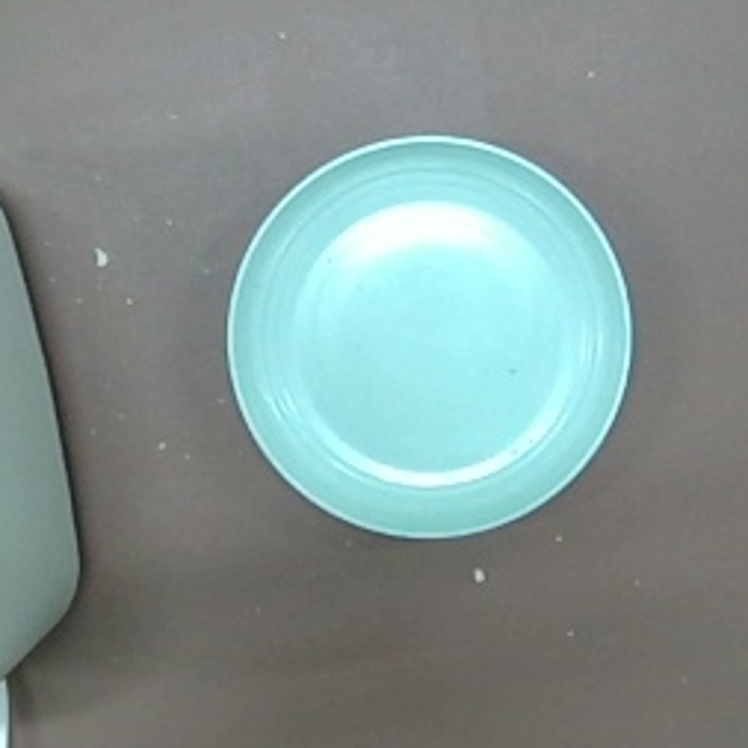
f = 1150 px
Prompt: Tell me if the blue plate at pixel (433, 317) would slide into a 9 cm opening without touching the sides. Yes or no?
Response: No

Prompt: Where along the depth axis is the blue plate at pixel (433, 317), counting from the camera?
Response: 57.9 cm

